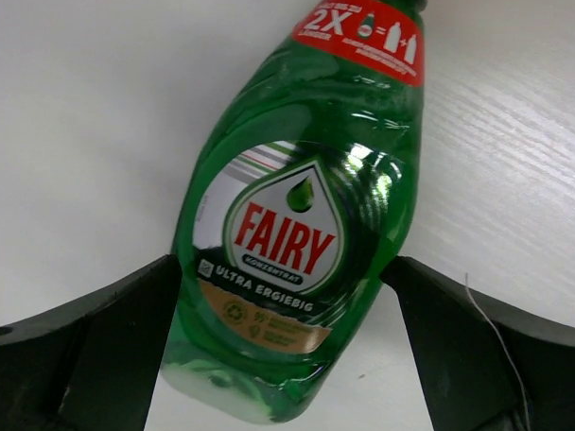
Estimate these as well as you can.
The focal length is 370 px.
is the surface at (285, 353) nearer to camera compared to the surface at (390, 109)
Reply YES or NO.
NO
is the surface at (342, 327) nearer to camera compared to the surface at (391, 119)
Reply YES or NO.
NO
is the surface at (268, 194) nearer to camera compared to the surface at (94, 144)
Reply YES or NO.
YES
How far from the camera would you say the surface at (241, 150) is? Measure in millimetres.
135
